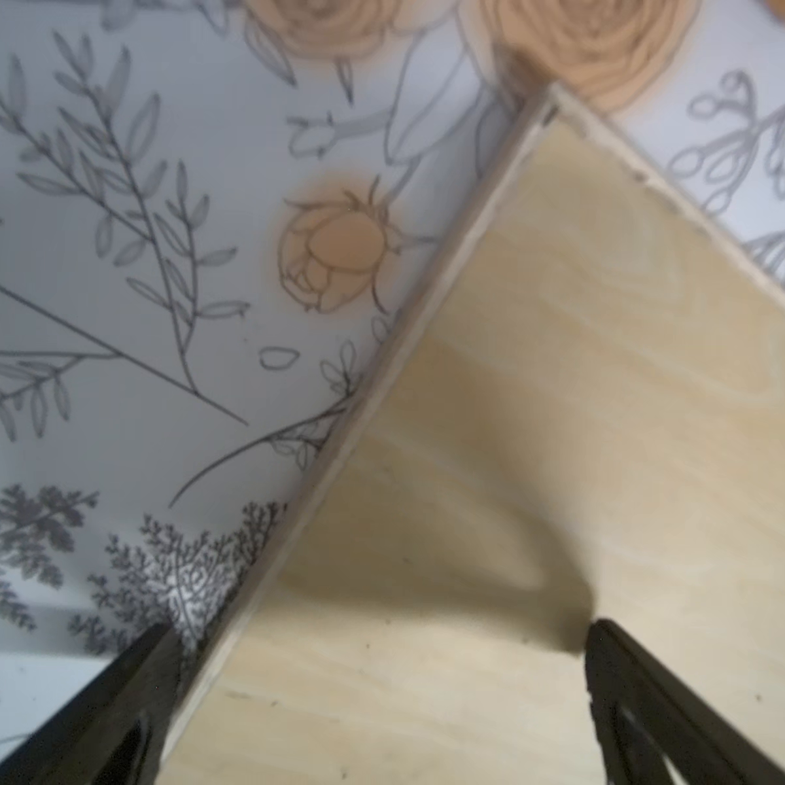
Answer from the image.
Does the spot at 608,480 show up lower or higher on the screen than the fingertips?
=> Higher.
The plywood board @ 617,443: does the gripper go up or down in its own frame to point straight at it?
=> Up.
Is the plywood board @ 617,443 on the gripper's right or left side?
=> Right.
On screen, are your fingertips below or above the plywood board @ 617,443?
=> Below.
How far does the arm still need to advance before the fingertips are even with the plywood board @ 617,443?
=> 0.7 in.
